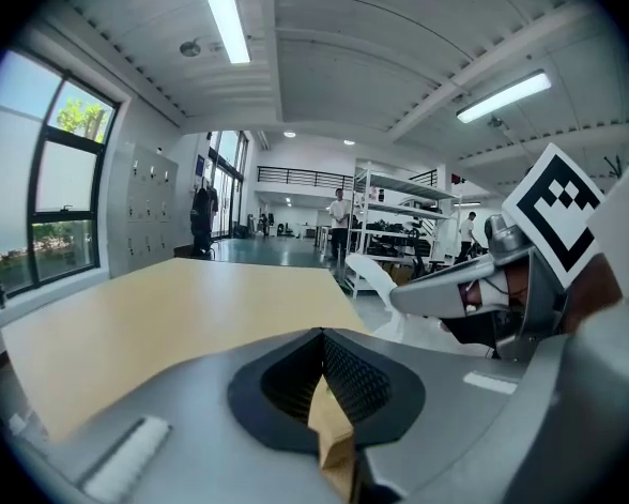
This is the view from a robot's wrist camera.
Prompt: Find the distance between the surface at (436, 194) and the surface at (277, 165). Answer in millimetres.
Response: 4232 mm

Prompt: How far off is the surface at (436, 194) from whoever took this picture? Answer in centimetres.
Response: 232.7 cm

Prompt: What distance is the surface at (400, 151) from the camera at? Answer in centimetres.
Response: 246.3 cm

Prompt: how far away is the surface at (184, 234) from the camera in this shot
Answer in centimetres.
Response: 274.0 cm

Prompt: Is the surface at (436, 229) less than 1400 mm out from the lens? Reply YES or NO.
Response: NO

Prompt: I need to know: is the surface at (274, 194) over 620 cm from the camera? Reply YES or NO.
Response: NO

